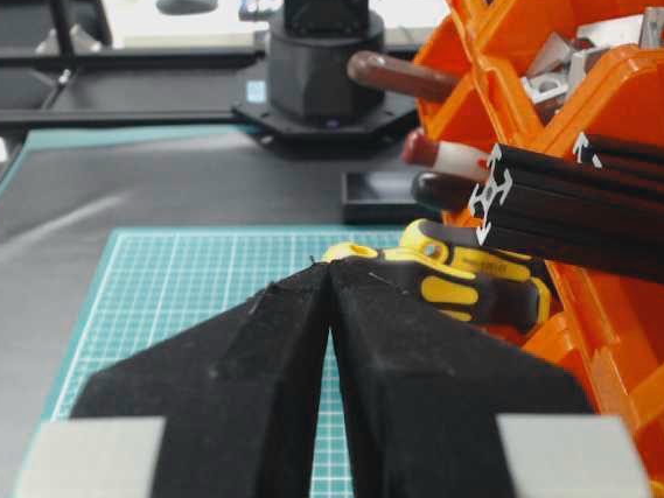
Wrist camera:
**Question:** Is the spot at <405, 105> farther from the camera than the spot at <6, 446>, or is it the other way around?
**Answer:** The spot at <405, 105>

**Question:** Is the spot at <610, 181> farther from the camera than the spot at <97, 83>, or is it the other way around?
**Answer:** The spot at <97, 83>

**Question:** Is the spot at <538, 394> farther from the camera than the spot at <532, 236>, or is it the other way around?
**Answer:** The spot at <532, 236>

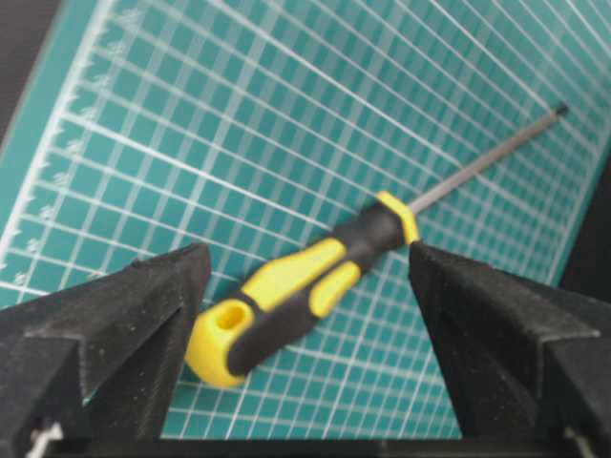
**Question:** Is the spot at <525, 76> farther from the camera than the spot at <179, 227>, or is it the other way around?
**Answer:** The spot at <525, 76>

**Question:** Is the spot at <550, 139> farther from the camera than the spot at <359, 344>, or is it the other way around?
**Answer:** The spot at <550, 139>

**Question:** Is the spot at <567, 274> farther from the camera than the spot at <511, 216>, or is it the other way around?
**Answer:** The spot at <567, 274>

